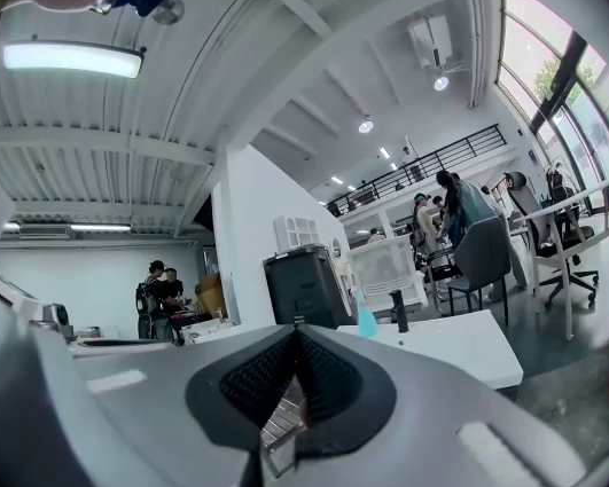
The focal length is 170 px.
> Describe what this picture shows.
A wide-angle view past dark gripper jaws shows a bright, high-ceilinged workspace with people, chairs, white tables and a railed upper level.
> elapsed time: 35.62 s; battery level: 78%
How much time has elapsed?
35.62 s
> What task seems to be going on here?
People seem to be working in small groups around the room, while the gripper holds nothing clear.
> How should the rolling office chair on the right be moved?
Roll it gently on its wheels.
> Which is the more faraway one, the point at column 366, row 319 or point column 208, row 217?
Point column 208, row 217
